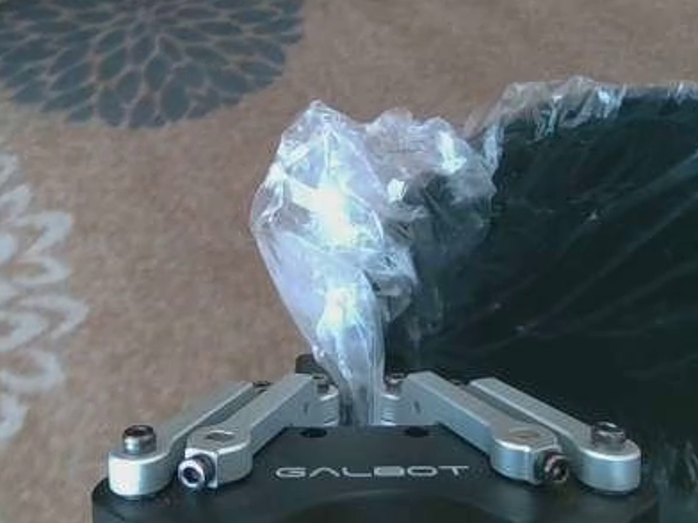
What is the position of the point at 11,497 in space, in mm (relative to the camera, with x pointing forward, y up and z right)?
(490, -164, -236)

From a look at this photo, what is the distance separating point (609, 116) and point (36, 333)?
0.485 metres

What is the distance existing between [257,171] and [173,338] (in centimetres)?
19.2

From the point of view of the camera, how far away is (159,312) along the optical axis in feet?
1.909

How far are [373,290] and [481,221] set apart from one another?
0.048m

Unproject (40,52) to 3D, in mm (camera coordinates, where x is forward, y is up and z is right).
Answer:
(749, 233, -345)

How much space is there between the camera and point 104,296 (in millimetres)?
585

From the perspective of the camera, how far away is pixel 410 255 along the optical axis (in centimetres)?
18.9

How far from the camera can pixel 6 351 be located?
1.801ft

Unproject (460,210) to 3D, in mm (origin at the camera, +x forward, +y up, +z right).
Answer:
(202, 15, 32)

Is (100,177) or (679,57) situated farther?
(679,57)

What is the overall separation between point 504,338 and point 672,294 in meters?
0.059

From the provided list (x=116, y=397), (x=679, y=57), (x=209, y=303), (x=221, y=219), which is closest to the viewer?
(x=116, y=397)

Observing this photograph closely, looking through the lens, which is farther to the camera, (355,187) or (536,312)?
(536,312)

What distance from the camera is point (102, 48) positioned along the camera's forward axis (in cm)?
76.1

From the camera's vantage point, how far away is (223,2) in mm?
825

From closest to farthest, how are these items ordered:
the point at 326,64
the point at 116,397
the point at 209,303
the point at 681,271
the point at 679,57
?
1. the point at 681,271
2. the point at 116,397
3. the point at 209,303
4. the point at 326,64
5. the point at 679,57

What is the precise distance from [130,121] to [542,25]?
50.2cm

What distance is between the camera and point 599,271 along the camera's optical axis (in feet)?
0.798

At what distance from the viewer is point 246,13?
81.7cm

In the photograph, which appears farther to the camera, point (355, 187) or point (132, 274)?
point (132, 274)

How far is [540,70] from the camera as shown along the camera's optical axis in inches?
31.19

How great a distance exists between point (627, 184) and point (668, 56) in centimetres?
69.8
